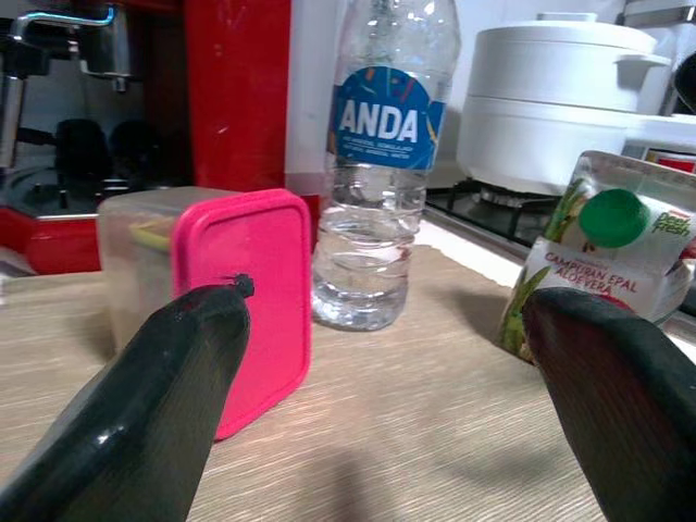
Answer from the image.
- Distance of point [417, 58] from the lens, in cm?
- 19.8 centimeters from the camera.
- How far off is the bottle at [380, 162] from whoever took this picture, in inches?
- 8.4 inches from the camera.
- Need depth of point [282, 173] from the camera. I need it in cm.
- Roughly 30.4 centimeters.
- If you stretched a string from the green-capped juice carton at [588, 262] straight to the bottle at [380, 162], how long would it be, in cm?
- Roughly 11.2 centimeters in a straight line.
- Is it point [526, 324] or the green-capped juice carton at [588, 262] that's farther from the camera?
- The green-capped juice carton at [588, 262] is the more distant one.
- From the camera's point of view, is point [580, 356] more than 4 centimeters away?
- Yes
